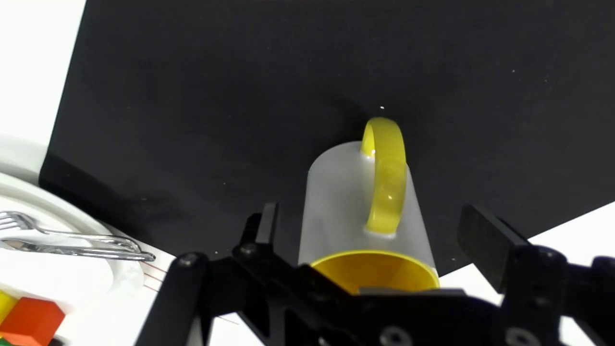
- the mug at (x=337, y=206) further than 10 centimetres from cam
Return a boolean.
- True
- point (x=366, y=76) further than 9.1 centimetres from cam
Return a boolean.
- True
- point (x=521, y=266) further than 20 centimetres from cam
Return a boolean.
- False
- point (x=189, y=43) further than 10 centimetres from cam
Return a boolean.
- True
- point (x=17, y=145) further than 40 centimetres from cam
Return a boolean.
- False
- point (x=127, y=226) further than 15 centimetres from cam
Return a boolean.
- True
